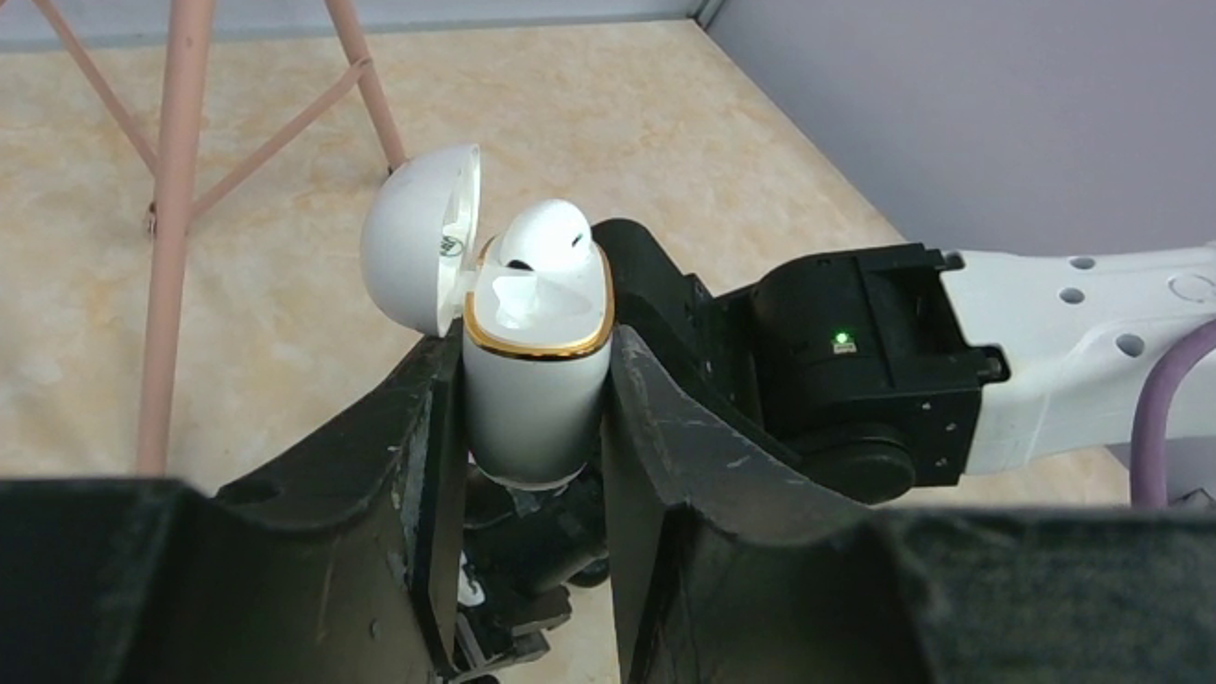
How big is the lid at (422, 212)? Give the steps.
Real size ≈ 2.8 cm
Opposite edges: (398, 323), (436, 152)
Apparent size = sqrt((436 - 398)^2 + (323 - 152)^2) = 175 px
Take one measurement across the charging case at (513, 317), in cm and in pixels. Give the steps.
Real size ≈ 5.2 cm
Opposite edges: (414, 160), (593, 442)
Apparent size = sqrt((593 - 414)^2 + (442 - 160)^2) = 334 px
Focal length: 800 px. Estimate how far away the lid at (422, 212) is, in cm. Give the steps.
Distance = focal length * real size / apparent size = 800 * 2.8 / 175 = 12.8 cm
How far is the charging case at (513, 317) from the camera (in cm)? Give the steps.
Distance = focal length * real size / apparent size = 800 * 5.2 / 334 = 12.5 cm
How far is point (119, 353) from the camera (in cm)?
43.6
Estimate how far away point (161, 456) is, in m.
0.36
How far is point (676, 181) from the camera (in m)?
0.75
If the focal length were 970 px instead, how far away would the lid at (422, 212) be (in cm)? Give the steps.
Distance = focal length * real size / apparent size = 970 * 2.8 / 175 = 15.5 cm
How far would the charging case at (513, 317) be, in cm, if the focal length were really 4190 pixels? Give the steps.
Distance = focal length * real size / apparent size = 4190 * 5.2 / 334 = 65.2 cm
